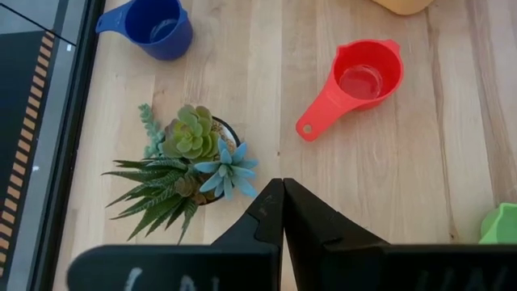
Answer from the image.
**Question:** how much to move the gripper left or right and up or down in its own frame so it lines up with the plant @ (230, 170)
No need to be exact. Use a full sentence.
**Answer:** To line the gripper up with the plant @ (230, 170) in its own frame, it should move 40 mm to the left and 51 mm down.

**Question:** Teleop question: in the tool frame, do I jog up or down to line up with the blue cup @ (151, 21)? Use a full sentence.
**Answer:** In the gripper's frame, pointing straight at the blue cup @ (151, 21) requires the gripper to move up.

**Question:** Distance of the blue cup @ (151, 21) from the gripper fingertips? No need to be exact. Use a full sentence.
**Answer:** Right now, the blue cup @ (151, 21) is 386 mm from the gripper tips.

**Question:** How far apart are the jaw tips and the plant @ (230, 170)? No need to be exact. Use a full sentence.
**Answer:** Right now, the plant @ (230, 170) is 149 mm from the gripper tips.

